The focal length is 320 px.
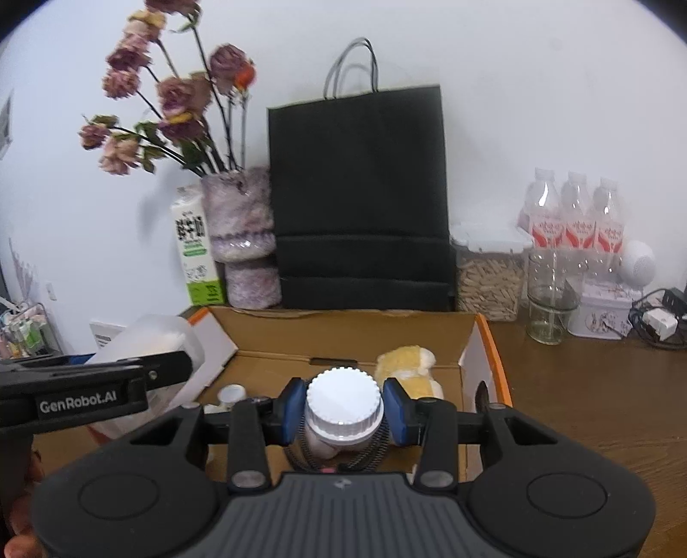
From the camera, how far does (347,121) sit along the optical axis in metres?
0.374

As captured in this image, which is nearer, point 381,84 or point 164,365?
point 164,365

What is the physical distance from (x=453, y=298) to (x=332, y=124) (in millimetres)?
297

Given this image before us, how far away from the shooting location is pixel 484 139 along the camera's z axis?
41.8cm

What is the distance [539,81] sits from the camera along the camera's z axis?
13.30 inches

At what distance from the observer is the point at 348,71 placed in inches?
16.62

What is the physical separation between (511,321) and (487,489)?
0.439m

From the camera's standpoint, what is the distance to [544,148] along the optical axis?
38.9 cm

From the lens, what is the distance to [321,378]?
147mm

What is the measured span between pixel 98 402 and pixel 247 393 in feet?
0.820

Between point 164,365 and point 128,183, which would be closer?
point 164,365

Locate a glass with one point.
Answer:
(549, 301)

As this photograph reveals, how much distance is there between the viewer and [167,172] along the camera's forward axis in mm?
603

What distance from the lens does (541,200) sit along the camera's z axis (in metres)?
0.396

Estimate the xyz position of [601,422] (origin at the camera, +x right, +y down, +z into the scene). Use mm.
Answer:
(261, 113, 231)

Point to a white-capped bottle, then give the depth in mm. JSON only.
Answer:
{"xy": [343, 403], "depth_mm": 136}

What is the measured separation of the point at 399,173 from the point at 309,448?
0.334 metres

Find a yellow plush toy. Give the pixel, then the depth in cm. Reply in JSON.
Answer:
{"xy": [408, 364], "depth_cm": 27.5}

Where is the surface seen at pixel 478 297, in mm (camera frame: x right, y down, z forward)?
(189, -18, 426)

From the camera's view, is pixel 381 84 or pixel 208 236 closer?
pixel 381 84

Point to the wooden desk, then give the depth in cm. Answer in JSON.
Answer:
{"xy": [601, 395], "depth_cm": 26.2}
